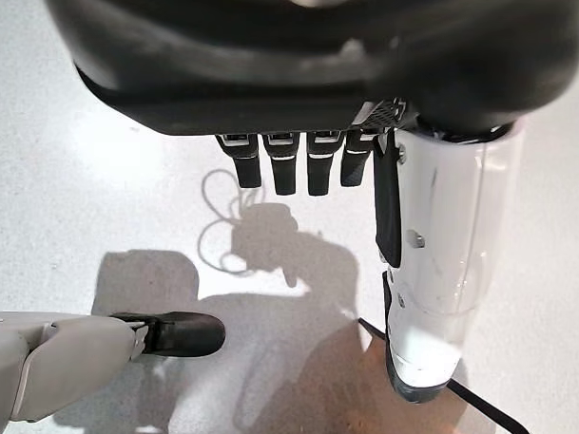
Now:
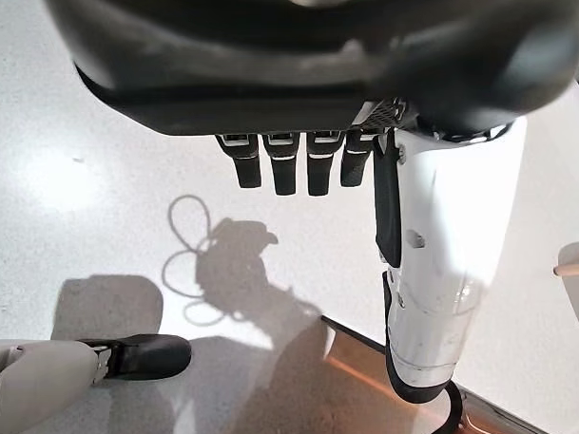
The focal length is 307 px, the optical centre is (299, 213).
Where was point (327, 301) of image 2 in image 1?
[367, 303]
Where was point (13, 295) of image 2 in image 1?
[64, 255]
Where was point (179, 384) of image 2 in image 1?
[209, 363]
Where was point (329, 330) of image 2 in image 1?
[365, 333]
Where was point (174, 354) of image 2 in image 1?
[208, 334]
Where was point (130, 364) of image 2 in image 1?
[166, 341]
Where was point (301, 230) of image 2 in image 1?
[348, 224]
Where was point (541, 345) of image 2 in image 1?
out of view
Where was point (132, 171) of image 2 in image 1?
[185, 145]
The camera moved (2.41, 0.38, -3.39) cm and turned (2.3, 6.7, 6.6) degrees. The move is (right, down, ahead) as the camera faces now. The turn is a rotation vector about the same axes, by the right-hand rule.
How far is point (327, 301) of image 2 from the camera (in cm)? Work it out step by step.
In image 1: (367, 303)
Lens distortion: small
With the camera's turn undone = (367, 303) rotated by (-2.3, -6.7, -6.6) degrees = (341, 308)
Shift in x = 341 - 327 = 14 px
Pixels from centre = 341 - 299 = 42 px
Depth = (focal length · move right - pixels from centre · move ahead) / shift = (307 · 2.41 - 42 · (-3.39)) / 14 = (739.87 - (-142.38)) / 14 = 882.25 / 14 = 63.0 cm
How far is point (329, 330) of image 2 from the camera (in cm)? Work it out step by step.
In image 1: (365, 333)
Lens distortion: small
With the camera's turn undone = (365, 333) rotated by (-2.3, -6.7, -6.6) degrees = (343, 338)
Shift in x = 343 - 329 = 14 px
Pixels from centre = 343 - 299 = 44 px
Depth = (focal length · move right - pixels from centre · move ahead) / shift = (307 · 2.41 - 44 · (-3.39)) / 14 = (739.87 - (-149.16)) / 14 = 889.03 / 14 = 63.5 cm
